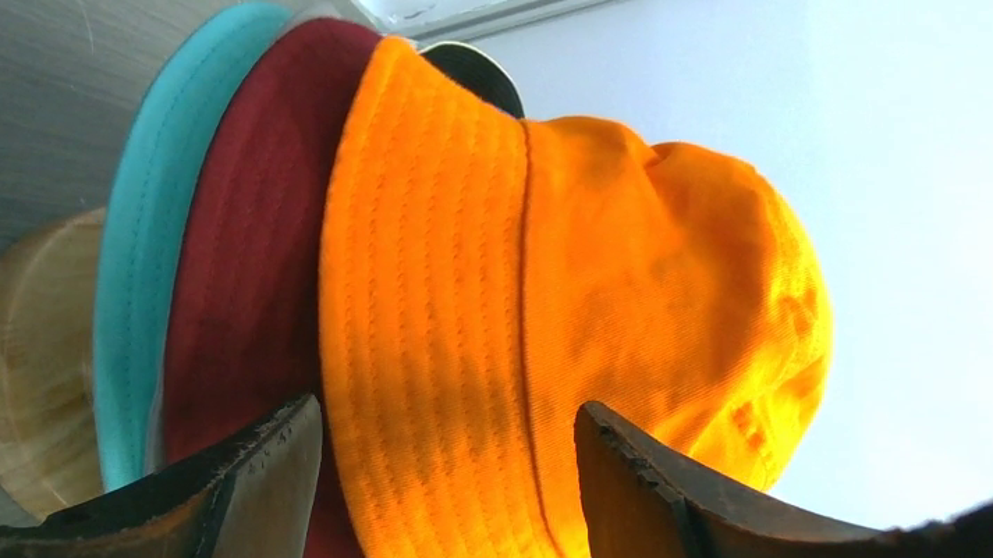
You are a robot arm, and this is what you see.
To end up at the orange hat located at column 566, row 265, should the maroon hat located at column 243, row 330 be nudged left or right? Right.
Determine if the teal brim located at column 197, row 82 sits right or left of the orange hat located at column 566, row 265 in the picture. Left.
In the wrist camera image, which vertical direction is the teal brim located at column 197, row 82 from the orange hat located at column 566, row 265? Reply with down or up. Up.
